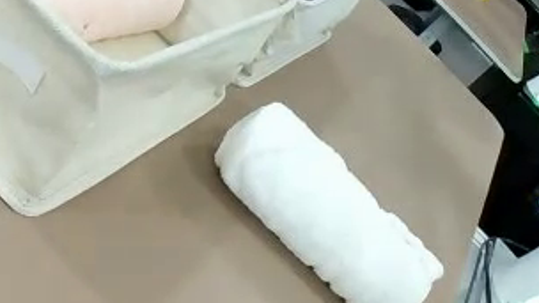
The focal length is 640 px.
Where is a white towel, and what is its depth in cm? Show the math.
Pixel: (279, 169)
Endpoints: (291, 250), (359, 183)
Apparent size = √((359 − 291)² + (250 − 183)²) = 95 px
Actual size ≈ 7.8 cm
Distance = focal length × actual size ÷ apparent size = 640 × 7.8 ÷ 95 = 52.5 cm
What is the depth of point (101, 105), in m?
0.357
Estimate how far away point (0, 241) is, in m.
0.382
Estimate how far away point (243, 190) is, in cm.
51.9
